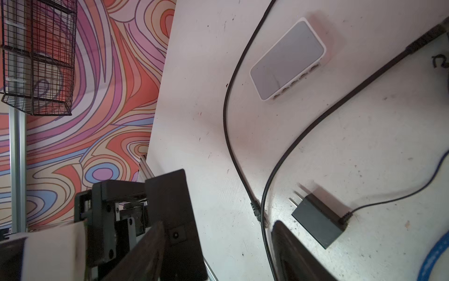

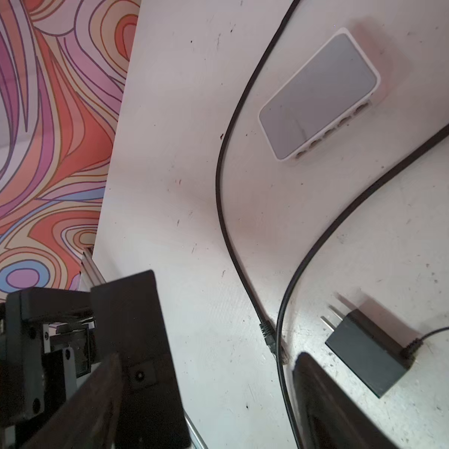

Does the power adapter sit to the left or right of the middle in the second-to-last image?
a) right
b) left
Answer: a)
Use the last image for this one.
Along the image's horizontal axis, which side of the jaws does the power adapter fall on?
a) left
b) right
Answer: b)
